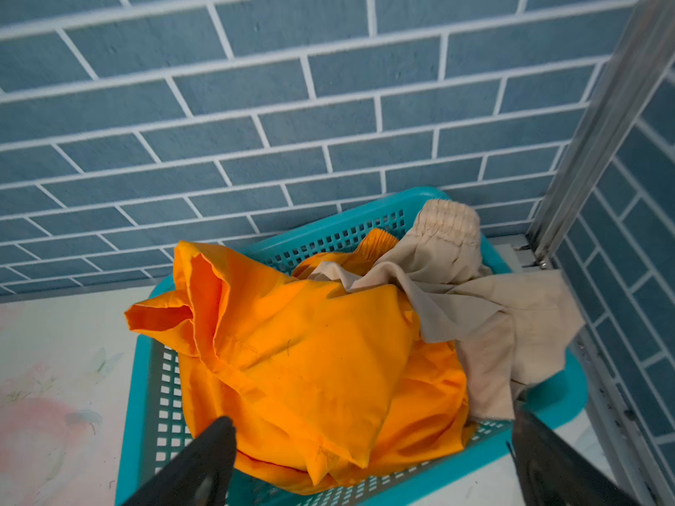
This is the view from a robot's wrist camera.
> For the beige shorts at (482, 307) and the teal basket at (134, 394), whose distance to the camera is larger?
The teal basket
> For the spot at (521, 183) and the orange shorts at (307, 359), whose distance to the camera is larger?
The spot at (521, 183)
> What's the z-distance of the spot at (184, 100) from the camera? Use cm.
28.9 cm
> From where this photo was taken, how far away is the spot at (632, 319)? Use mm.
280 mm
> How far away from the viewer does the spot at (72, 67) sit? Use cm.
27.3 cm
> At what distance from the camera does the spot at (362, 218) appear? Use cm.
34.9 cm
